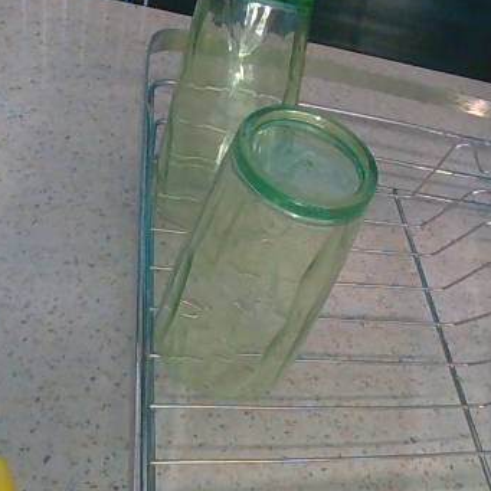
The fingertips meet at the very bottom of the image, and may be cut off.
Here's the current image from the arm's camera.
**Question:** Depth estimate for the dish rack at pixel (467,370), please. (in m) A rough figure will do. Return JSON.
**Answer:** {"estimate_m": 0.41}

**Question:** Looking at the image, is the dish rack situated on the gripper's left or right? Return JSON.
**Answer:** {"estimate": "right"}

